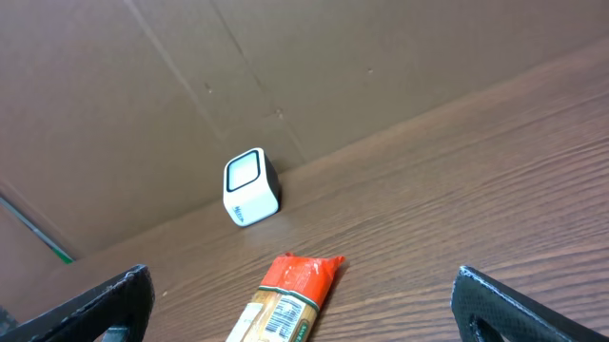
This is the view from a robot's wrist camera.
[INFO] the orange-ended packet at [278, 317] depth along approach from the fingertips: 13.7cm
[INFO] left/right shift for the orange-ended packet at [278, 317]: 2.3cm to the left
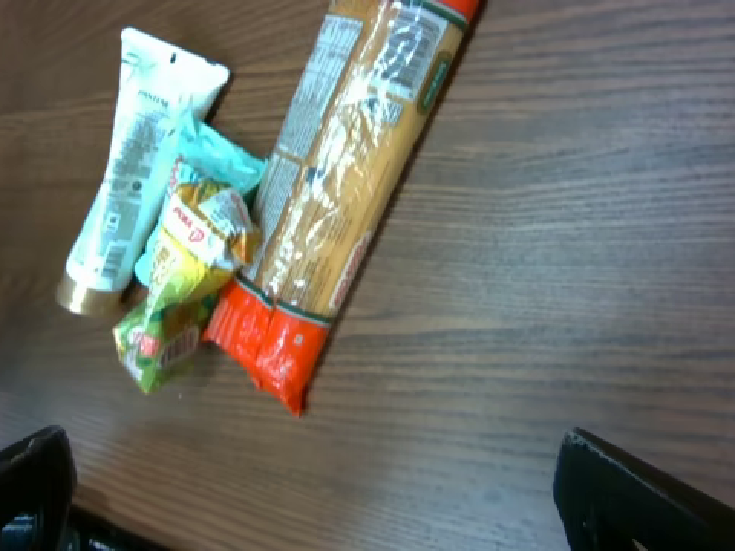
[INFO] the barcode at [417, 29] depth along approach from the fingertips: 21.3cm
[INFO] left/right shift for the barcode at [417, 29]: 5.3cm to the right
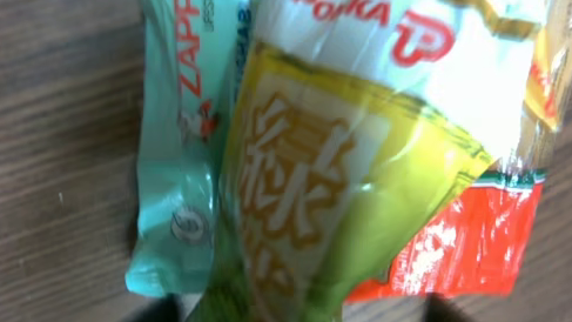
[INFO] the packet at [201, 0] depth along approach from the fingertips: 3.3cm
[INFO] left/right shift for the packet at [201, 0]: 2.2cm to the left
